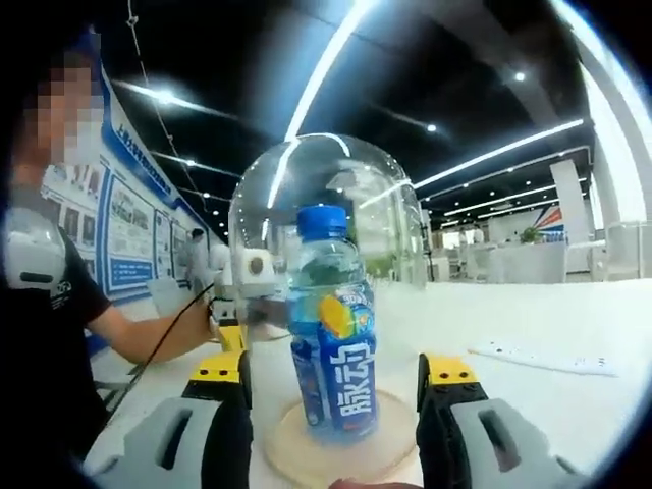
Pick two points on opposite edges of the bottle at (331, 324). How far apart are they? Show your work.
Actual span ~ 6.0 cm
Edge pixels: (289, 327), (373, 322)
Apparent span = sqrt((373 - 289)**2 + (327 - 322)**2) = 84 px
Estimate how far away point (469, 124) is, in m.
2.379
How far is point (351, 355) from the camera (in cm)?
13.5
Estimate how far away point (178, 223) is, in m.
3.339
